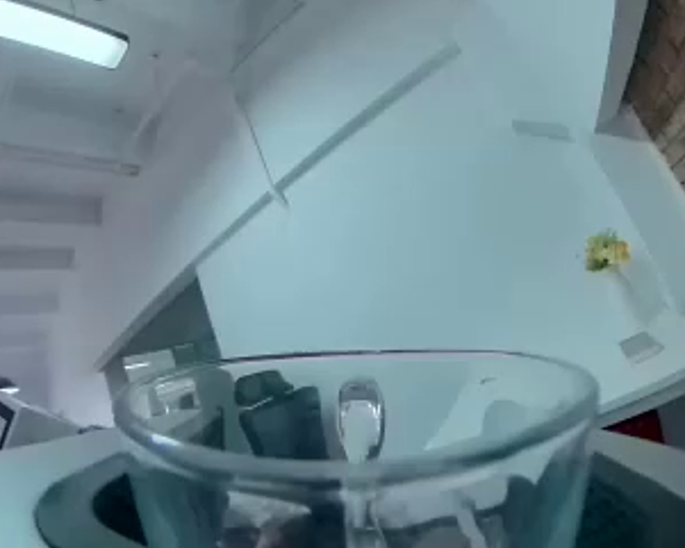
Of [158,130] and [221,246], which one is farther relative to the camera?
[158,130]

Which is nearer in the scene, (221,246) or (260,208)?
(260,208)

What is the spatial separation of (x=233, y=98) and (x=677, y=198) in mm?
2434

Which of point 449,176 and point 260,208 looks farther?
point 260,208

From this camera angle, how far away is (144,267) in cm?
284.5

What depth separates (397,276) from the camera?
1551mm

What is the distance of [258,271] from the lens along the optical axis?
2074 mm

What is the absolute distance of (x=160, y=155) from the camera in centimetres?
266.9

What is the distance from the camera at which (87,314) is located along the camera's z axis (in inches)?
153.42

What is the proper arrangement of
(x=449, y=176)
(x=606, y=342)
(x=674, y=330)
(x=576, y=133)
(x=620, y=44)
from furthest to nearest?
(x=449, y=176)
(x=606, y=342)
(x=576, y=133)
(x=674, y=330)
(x=620, y=44)

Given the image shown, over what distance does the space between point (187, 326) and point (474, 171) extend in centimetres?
281.3

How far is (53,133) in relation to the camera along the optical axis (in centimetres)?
215.1

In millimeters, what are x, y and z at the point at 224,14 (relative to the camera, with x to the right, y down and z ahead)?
(-794, -1646, 1808)

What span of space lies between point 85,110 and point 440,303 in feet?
9.598

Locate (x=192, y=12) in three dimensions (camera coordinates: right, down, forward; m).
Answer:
(-0.972, -1.604, 1.712)

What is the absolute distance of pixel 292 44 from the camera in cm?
179.7

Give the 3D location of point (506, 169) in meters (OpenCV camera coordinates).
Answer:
(0.657, -0.415, 1.246)

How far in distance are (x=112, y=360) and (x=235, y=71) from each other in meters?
3.978

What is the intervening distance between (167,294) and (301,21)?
2.332 m

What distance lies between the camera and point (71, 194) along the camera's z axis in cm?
317.5

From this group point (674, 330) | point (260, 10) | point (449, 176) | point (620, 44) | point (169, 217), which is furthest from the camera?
point (169, 217)

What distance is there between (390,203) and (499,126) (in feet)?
1.948

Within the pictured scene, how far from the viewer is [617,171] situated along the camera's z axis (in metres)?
0.897
